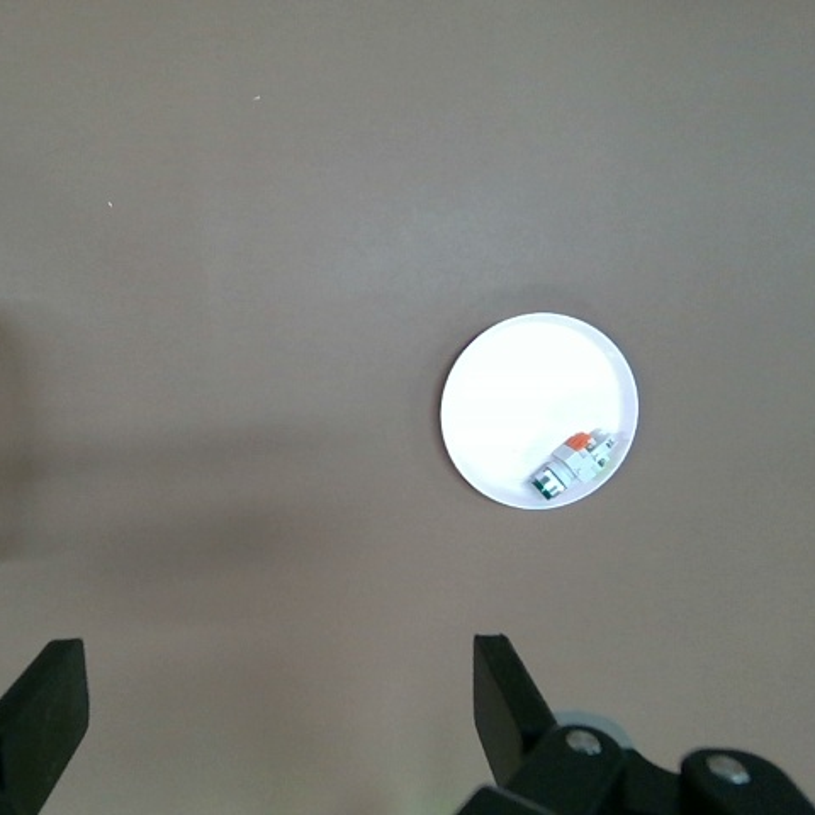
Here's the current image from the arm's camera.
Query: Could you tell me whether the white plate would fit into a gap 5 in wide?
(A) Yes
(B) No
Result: (B)
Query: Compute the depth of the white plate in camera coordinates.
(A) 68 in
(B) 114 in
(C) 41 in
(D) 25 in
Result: (D)
